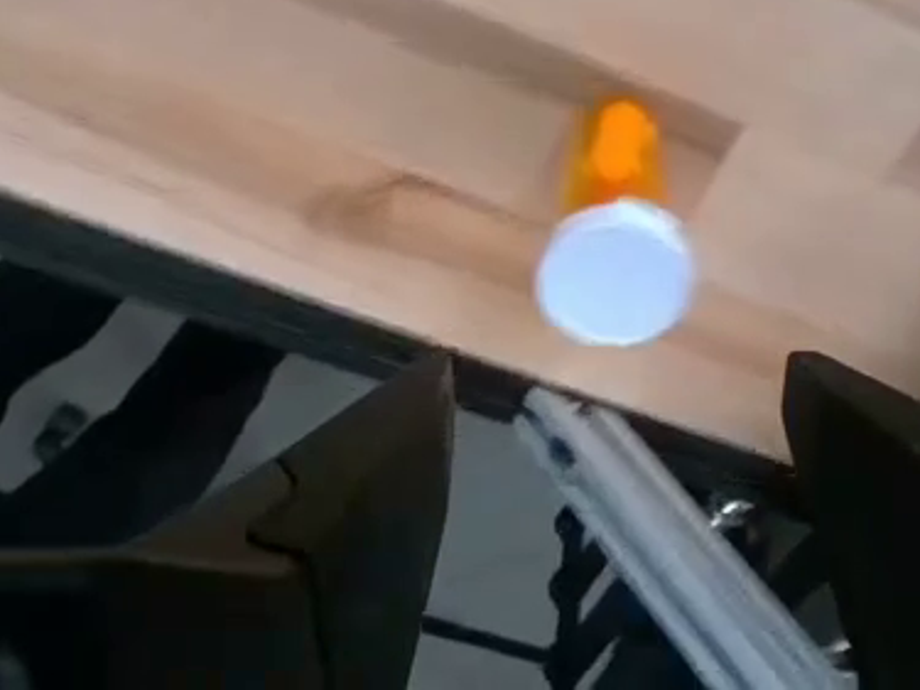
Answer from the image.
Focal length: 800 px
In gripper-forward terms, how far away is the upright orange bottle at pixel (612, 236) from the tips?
32 mm.
